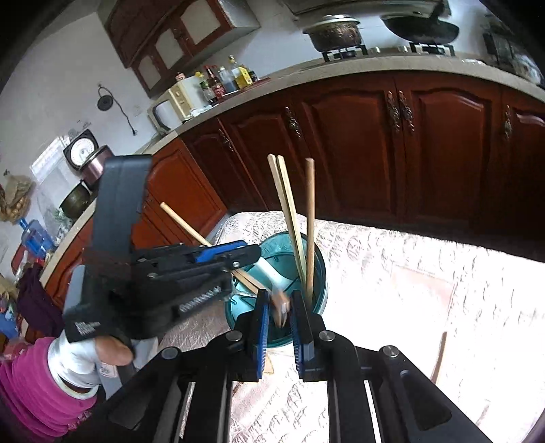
From the camera, how far is pixel x=418, y=163?
a. 312 millimetres
b. 606 millimetres
b
From the camera, how far is pixel x=406, y=155?
a. 406 millimetres
b. 610 millimetres
c. 916 millimetres
b
From the camera, how far is pixel x=244, y=399?
a. 79 millimetres
b. 136 millimetres
c. 45 millimetres
d. 237 millimetres
d
From the camera, how far is pixel x=342, y=216?
a. 1041 millimetres
b. 236 millimetres
c. 2184 millimetres
d. 496 millimetres
a
From the camera, how far is pixel x=227, y=210?
a. 2312 millimetres
b. 5225 millimetres
c. 1538 millimetres
d. 3476 millimetres
c
